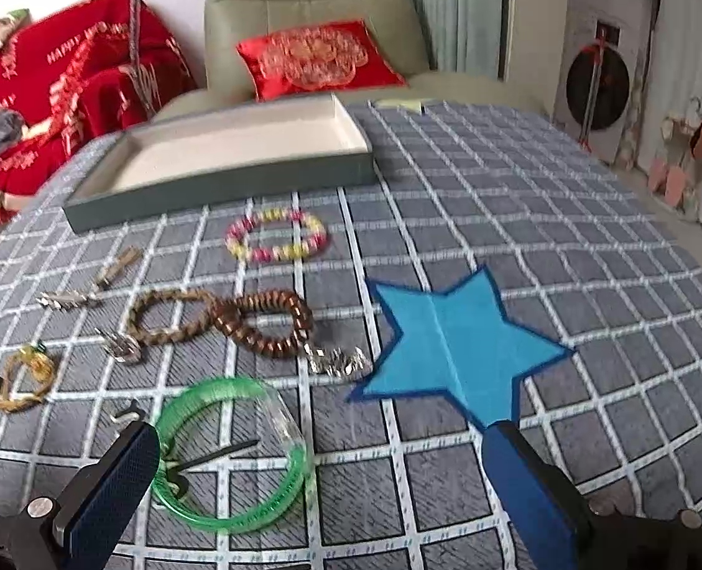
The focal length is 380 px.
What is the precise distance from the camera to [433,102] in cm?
55.0

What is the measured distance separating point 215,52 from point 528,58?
1075mm

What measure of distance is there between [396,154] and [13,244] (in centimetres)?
43.2

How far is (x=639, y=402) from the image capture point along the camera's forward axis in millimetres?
169

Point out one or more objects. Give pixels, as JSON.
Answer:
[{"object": "green bangle", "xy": [236, 454]}, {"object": "brown bead bracelet", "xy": [266, 320]}, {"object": "braided bracelet", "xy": [170, 315]}, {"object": "pastel bead bracelet", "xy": [277, 234]}]

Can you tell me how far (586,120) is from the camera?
4.305 ft

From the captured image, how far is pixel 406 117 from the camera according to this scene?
0.488 metres

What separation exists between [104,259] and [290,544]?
259 mm

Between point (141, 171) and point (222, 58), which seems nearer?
point (141, 171)

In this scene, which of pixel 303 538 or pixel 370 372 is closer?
pixel 303 538

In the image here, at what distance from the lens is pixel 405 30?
1150mm

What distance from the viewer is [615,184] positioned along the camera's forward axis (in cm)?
37.0

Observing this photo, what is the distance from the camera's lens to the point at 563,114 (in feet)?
4.937

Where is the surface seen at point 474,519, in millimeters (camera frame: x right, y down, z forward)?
(54, 96, 132)

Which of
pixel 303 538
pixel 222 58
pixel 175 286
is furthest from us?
pixel 222 58

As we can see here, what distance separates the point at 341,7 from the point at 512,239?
4.077ft

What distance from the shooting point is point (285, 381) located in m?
0.185

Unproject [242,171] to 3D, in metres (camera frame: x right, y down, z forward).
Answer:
(-0.088, -0.095, 0.298)
